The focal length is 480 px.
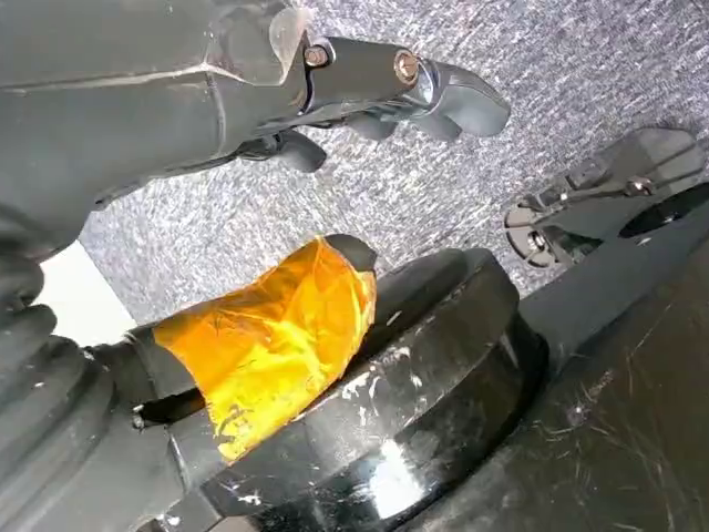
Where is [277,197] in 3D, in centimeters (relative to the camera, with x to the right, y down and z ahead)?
(-8.6, -7.7, 54.9)

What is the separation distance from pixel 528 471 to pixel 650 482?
2.6 centimetres

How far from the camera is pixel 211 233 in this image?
62.9 centimetres

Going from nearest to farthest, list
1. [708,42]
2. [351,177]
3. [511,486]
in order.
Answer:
[511,486] < [708,42] < [351,177]

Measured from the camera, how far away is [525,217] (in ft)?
1.317

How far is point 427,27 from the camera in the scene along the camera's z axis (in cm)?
39.6

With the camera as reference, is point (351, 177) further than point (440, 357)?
Yes

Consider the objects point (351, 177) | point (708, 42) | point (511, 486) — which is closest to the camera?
point (511, 486)

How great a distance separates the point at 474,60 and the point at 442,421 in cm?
37.3

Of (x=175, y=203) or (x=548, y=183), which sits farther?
(x=175, y=203)

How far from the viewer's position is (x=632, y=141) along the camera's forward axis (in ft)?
1.115

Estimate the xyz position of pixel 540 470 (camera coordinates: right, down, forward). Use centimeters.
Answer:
(3.1, 3.4, 7.6)

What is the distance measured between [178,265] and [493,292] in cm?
65.7

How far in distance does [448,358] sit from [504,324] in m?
0.017

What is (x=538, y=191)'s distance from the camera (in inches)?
15.38

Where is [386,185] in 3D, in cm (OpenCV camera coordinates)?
(3.2, -7.9, 47.1)

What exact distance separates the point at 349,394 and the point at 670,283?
75 mm

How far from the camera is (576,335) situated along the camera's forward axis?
3.82 inches

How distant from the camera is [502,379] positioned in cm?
8.3

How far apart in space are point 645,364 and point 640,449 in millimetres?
16

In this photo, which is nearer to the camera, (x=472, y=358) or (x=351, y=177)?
(x=472, y=358)

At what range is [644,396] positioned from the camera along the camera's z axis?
8.6cm

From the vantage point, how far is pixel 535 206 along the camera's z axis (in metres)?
0.394
